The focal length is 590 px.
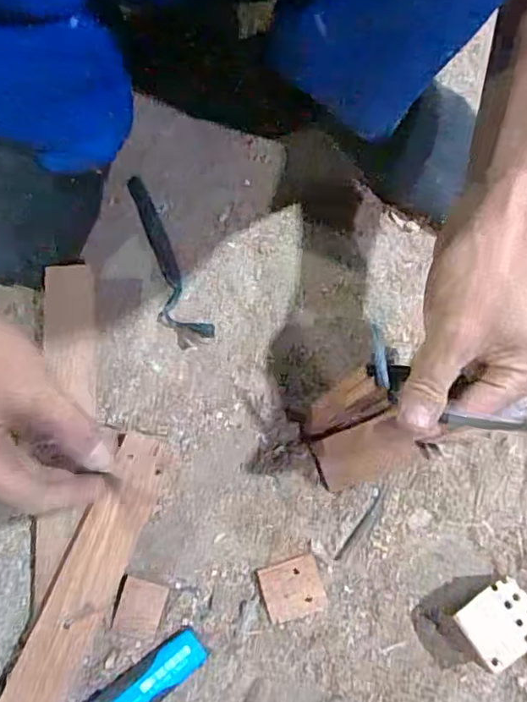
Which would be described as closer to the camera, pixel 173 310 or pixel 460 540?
pixel 460 540

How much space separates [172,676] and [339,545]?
0.135 meters

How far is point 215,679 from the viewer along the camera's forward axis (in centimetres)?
37.5

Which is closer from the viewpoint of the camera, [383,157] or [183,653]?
[183,653]

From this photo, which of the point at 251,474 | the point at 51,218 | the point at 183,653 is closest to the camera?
the point at 183,653

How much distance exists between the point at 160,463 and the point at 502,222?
0.254 metres

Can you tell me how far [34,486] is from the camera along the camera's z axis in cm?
31.1

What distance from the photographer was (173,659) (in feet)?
1.197

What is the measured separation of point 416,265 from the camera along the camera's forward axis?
1.508 ft

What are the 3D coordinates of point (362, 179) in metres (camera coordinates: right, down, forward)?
(0.078, -0.136, 0.473)

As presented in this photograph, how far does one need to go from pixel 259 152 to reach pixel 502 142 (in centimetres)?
21.8

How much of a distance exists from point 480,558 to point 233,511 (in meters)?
0.172

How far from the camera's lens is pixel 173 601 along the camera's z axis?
385mm

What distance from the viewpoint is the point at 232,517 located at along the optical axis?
0.406 metres

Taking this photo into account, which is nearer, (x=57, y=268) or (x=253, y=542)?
(x=253, y=542)

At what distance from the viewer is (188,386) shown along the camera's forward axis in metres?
0.431

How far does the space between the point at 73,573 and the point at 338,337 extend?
0.800ft

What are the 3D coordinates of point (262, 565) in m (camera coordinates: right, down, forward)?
(-0.001, 0.144, 0.393)

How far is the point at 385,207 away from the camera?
0.470 meters

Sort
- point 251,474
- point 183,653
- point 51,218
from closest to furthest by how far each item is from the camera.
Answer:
point 183,653 → point 251,474 → point 51,218

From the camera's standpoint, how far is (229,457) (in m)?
0.418

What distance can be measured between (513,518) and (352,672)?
15.1 cm

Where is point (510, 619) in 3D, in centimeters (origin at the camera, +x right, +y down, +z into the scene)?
(15.1, 16.4, 35.7)
